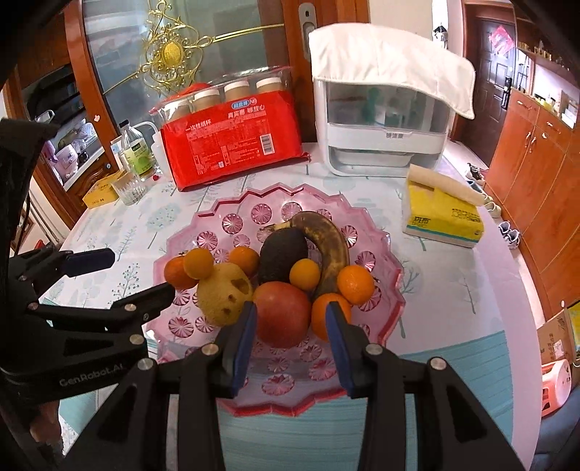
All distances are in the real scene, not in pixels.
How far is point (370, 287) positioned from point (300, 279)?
73 millimetres

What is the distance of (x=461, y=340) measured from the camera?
199mm

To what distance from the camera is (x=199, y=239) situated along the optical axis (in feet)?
0.922

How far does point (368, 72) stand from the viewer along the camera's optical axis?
0.743 feet

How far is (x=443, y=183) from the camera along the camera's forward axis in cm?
26.0

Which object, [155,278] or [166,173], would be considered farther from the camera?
[166,173]

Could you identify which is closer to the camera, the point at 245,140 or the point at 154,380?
the point at 154,380

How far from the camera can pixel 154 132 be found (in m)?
0.463

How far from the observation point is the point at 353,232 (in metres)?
0.259

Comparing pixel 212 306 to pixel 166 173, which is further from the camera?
pixel 166 173

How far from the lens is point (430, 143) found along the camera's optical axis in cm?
31.3

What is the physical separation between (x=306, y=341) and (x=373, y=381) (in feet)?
0.538

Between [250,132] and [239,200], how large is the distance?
0.618 ft

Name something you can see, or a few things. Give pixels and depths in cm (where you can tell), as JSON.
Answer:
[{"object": "yellow tissue pack", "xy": [442, 217], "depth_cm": 26.1}, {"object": "dark banana", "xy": [326, 239], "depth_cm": 24.7}, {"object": "cloth", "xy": [386, 57]}, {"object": "red apple", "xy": [281, 312], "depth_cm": 19.3}, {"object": "dark avocado", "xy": [283, 254], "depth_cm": 24.9}, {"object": "yellow pear", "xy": [223, 292], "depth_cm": 20.9}]

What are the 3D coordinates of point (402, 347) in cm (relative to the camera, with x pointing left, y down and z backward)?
(-12.7, 11.2, -21.2)

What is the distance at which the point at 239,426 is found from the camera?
6.94 inches

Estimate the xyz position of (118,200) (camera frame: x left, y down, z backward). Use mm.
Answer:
(510, -145, -499)

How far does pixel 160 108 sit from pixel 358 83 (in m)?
0.392
